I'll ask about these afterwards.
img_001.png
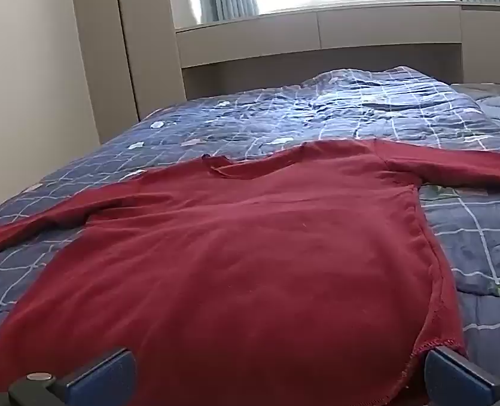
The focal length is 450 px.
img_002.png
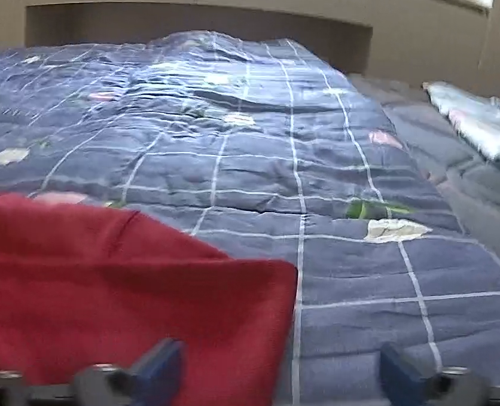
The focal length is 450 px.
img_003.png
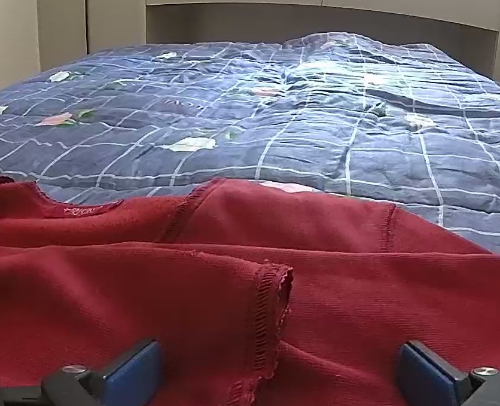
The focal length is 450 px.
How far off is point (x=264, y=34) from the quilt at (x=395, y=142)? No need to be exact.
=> 149 cm
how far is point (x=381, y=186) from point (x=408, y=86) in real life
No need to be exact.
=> 41 cm
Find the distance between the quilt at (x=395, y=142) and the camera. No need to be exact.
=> 40 cm
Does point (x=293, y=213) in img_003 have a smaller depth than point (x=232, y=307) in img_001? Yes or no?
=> yes
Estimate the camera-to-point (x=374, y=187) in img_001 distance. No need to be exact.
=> 50 cm
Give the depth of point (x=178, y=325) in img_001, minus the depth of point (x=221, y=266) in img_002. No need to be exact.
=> 9 cm
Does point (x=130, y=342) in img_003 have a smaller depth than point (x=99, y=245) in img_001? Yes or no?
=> yes
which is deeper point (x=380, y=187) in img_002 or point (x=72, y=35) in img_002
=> point (x=72, y=35) in img_002
